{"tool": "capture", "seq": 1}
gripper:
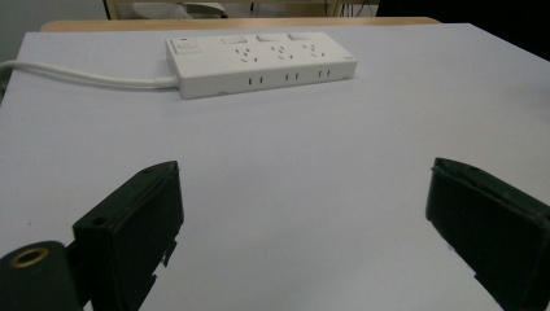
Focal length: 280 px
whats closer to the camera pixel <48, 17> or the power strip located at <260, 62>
the power strip located at <260, 62>
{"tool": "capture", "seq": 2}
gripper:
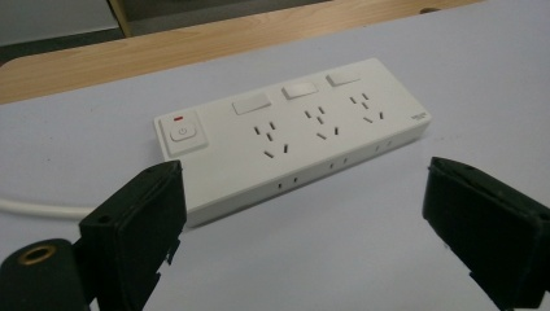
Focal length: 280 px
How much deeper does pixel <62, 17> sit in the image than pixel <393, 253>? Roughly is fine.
98 cm
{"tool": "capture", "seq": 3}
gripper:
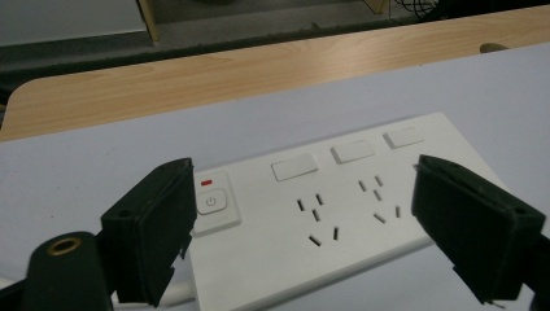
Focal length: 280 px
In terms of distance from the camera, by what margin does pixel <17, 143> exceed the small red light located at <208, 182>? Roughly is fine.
4 cm
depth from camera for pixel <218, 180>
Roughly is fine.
18 cm
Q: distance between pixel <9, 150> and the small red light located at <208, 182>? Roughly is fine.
16 cm
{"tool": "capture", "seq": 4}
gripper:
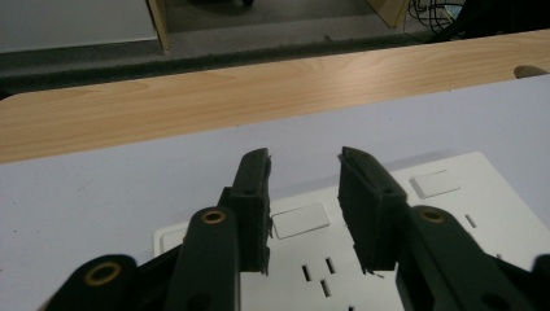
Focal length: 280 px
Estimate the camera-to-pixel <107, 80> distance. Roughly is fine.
119 cm
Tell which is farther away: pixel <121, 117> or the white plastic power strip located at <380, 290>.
pixel <121, 117>
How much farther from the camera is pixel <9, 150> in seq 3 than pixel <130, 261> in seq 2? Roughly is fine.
15 cm
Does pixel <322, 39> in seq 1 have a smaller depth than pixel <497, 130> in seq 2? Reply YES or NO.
NO
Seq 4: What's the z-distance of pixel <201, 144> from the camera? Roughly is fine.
21 cm
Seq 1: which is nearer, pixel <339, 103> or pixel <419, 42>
pixel <339, 103>
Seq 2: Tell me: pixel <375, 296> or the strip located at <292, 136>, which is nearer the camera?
pixel <375, 296>
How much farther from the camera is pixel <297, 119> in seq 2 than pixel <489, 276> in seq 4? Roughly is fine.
17 cm
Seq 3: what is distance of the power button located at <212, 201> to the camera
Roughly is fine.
17 cm
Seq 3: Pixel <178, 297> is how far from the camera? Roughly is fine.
16 cm
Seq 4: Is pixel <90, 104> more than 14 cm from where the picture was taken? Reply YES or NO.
YES
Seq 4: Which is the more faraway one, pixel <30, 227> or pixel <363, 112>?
pixel <363, 112>
